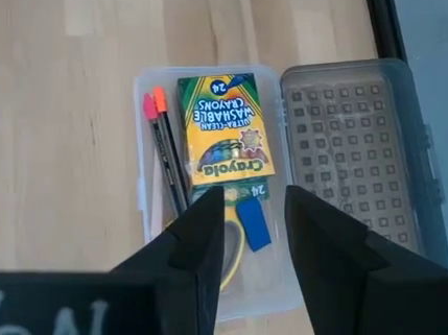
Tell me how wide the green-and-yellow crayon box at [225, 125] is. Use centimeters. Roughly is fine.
Looks like 7 cm.
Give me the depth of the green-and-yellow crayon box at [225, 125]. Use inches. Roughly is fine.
Depth: 12 in.
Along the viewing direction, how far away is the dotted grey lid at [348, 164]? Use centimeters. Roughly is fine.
Roughly 35 cm from the viewpoint.
